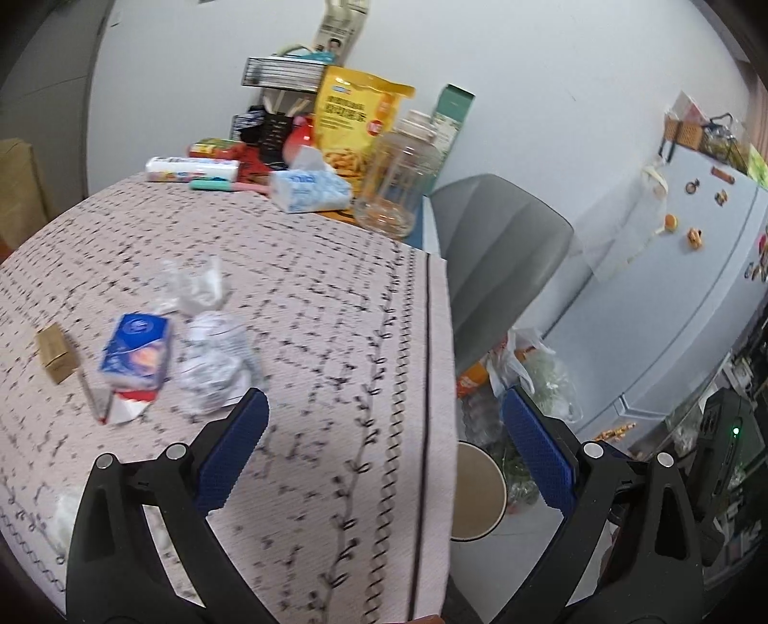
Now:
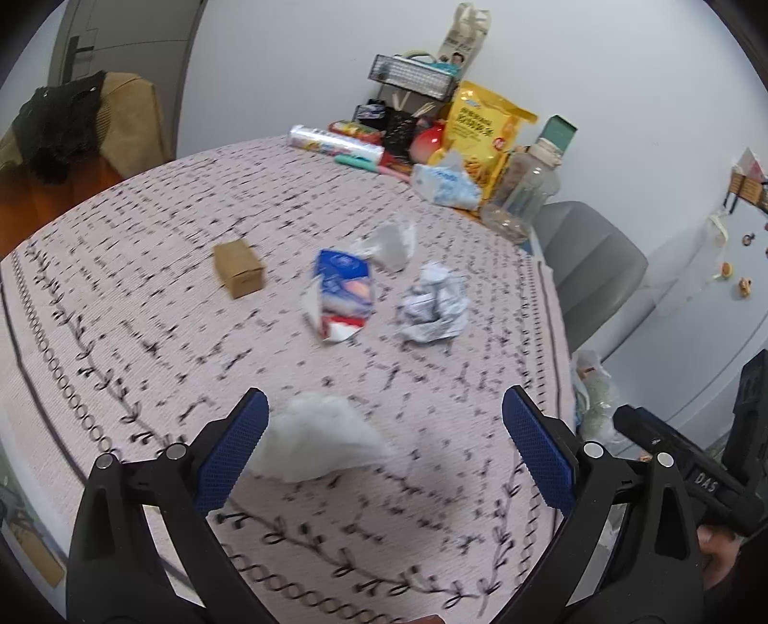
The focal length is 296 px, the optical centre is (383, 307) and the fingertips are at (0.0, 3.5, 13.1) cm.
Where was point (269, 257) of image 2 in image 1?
[87, 331]
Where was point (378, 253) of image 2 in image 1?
[178, 304]
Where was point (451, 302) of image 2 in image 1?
[217, 366]
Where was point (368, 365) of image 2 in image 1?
[155, 444]
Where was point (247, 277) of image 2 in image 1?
[59, 363]
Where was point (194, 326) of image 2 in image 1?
[34, 416]
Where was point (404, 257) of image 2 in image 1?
[200, 305]
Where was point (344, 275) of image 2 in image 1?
[132, 344]
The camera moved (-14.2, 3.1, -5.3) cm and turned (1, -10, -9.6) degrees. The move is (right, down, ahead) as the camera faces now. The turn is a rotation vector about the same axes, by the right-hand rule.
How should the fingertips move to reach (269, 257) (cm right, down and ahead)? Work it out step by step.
Same point in image 1: (87, 331)
Lens distortion: too large to triangulate
Depth by eye ≈ 27.9 cm
Right of the camera ≈ -11.5 cm
Down from the camera ≈ -5.1 cm
Offset = (right, down, depth) − fingertips = (-11.5, -5.1, 27.9) − (0.0, 3.5, 13.1) = (-11.5, -8.6, 14.8) cm
Between the fingers? no
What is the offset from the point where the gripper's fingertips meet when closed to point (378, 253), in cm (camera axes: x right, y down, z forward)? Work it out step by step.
Same point in image 1: (178, 304)
Lens distortion: too large to triangulate
Depth by eye ≈ 31.3 cm
Right of the camera = (x − centre x) × depth ÷ focal length = (378 − 383) × 31.3 ÷ 296 = -0.5 cm
Down from the camera = (y − centre y) × depth ÷ focal length = (253 − 307) × 31.3 ÷ 296 = -5.7 cm
Offset = (right, down, depth) − fingertips = (-0.5, -5.7, 31.3) − (0.0, 3.5, 13.1) = (-0.5, -9.2, 18.2) cm
Between the fingers? no
